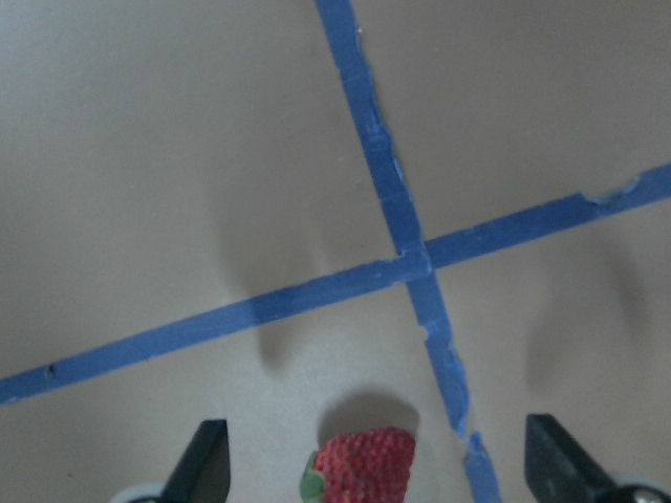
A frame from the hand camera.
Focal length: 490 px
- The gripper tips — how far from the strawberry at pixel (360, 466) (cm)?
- 1.5 centimetres.
